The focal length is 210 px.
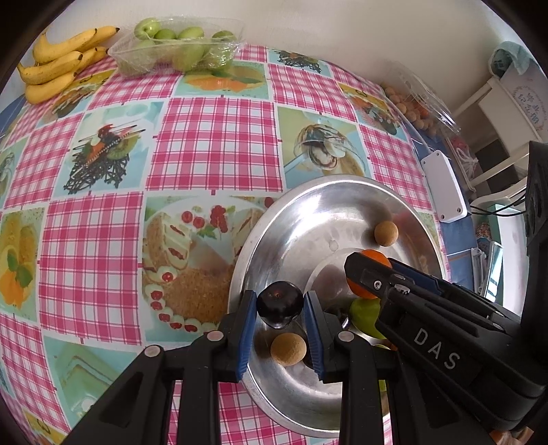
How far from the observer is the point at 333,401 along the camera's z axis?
0.472ft

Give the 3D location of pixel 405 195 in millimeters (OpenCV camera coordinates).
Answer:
(170, -61, 241)

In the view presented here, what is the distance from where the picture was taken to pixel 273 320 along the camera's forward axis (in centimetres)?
11.7

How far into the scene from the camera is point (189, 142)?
171 mm

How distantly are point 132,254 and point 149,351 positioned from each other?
10.1 cm

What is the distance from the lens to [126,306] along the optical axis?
12.3cm

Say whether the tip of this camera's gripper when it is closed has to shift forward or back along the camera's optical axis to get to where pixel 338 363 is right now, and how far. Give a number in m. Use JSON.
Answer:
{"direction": "back", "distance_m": 0.063}

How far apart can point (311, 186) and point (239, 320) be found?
11.0 cm

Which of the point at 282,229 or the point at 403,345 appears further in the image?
the point at 282,229

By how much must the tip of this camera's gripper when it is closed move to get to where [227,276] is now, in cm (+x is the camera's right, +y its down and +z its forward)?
(-3.8, -0.9, 2.3)

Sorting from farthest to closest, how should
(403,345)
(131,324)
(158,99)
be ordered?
1. (158,99)
2. (131,324)
3. (403,345)

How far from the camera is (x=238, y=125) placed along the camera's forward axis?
7.51 inches

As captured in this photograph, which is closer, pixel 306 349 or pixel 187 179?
pixel 306 349

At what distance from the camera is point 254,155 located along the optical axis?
0.187 metres

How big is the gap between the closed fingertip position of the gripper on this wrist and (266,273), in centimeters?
2.7

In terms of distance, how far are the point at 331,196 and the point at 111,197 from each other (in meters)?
0.193

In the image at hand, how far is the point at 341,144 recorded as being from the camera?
0.225m

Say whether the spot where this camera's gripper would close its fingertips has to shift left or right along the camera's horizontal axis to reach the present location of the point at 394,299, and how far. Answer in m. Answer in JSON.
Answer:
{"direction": "right", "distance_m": 0.045}

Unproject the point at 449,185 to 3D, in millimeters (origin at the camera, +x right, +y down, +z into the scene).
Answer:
(265, -86, 238)

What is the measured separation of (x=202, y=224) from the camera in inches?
6.16

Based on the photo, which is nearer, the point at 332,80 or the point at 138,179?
the point at 138,179

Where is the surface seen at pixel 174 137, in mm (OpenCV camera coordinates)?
(-100, -100, 167)

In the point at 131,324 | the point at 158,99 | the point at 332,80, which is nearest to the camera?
the point at 131,324

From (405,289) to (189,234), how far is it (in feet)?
0.478

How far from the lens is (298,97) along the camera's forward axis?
227mm

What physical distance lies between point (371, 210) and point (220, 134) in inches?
6.64

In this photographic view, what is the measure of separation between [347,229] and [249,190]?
0.099 meters
